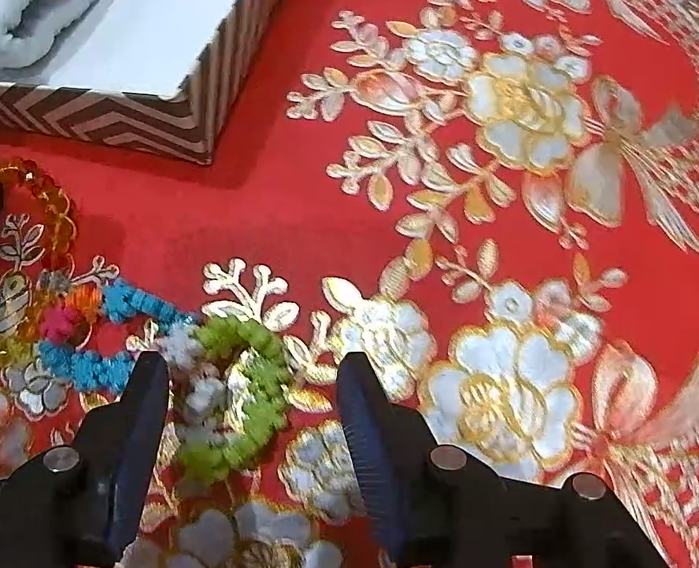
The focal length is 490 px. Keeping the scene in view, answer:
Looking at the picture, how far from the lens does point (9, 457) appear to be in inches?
4.80

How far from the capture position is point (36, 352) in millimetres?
133

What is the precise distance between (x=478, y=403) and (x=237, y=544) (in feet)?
0.253

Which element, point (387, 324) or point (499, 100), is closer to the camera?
point (387, 324)

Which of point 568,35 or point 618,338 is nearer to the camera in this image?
point 618,338

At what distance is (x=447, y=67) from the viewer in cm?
16.8

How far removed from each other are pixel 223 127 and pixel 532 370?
0.129 m

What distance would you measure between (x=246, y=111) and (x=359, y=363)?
0.329ft

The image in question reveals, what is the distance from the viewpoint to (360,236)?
0.147 metres

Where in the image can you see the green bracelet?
(248, 393)

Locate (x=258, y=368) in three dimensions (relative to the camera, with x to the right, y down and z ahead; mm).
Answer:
(-25, 24, 134)

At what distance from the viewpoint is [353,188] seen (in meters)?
0.152

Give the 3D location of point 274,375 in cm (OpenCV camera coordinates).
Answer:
(-2.0, 2.6, 13.3)

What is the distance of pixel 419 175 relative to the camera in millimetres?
154

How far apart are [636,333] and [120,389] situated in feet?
0.528

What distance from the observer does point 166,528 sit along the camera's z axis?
0.393 ft

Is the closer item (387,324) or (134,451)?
(134,451)

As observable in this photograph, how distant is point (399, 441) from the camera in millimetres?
90
